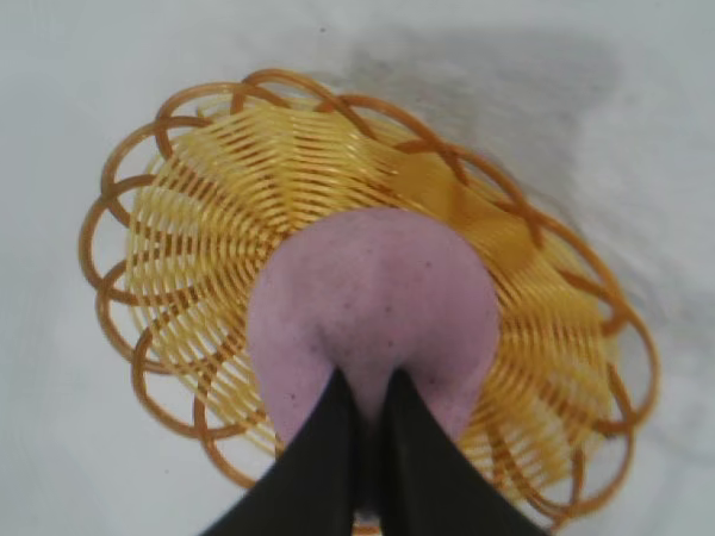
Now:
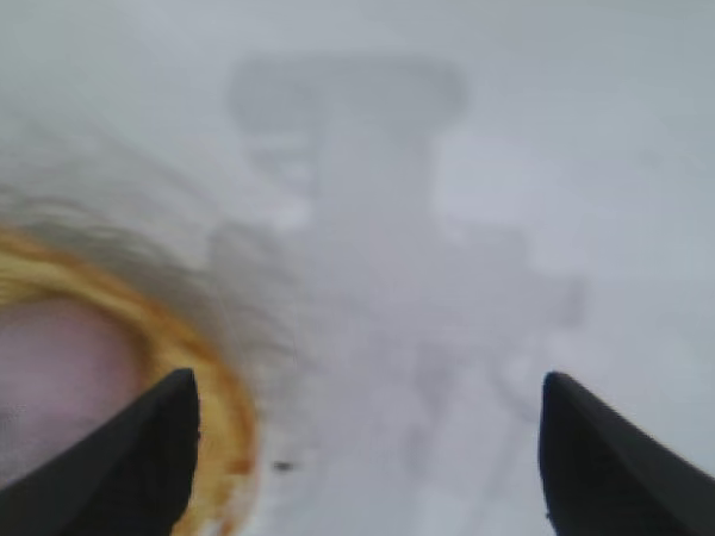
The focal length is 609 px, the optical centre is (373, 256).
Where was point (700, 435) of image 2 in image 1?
out of view
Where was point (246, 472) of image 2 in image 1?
[603, 442]
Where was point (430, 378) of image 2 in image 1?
out of view
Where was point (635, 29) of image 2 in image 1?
out of view
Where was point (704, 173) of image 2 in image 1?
out of view
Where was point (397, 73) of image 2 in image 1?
out of view
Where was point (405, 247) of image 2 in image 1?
out of view
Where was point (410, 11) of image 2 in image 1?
out of view
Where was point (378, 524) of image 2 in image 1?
out of view
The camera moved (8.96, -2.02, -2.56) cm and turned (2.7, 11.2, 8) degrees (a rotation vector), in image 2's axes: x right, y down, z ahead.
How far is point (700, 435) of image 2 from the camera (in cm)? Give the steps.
Same point in image 1: out of view, so can't triangulate
Depth: about 23.3 cm
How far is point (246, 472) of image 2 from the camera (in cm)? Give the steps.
Same point in image 1: (603, 442)
Lens distortion: small
Without the rotation = (603, 442) rotated by (-2.7, -11.2, -8) degrees = (501, 438)
Parallax in x = 501 - 246 = 255 px
Pixels from centre = 501 - 373 = 128 px
Depth = (focal length * move right - pixels from centre * move ahead) / parallax = (609 * 8.96 - 128 * (-2.56)) / 255 = (5456.64 - (-327.68)) / 255 = 5784.32 / 255 = 22.7 cm
